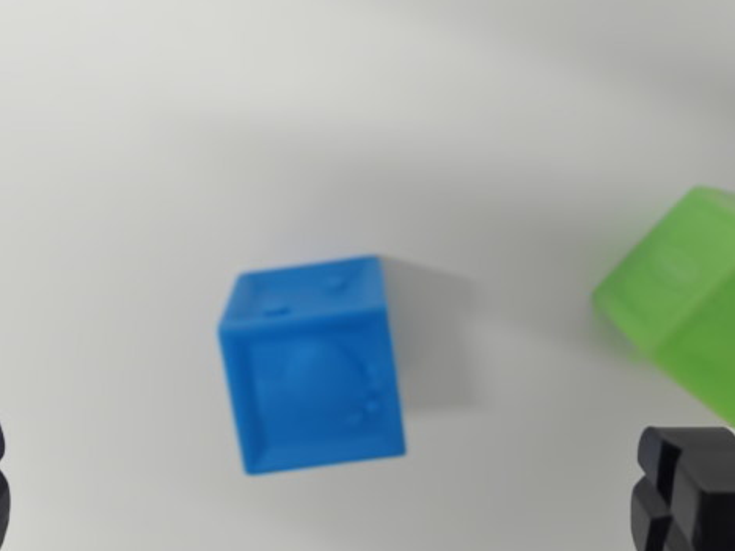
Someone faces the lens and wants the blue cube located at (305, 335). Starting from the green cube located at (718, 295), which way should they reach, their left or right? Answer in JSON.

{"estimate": "right"}

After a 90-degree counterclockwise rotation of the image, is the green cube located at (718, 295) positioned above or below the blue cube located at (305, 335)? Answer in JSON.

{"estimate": "above"}

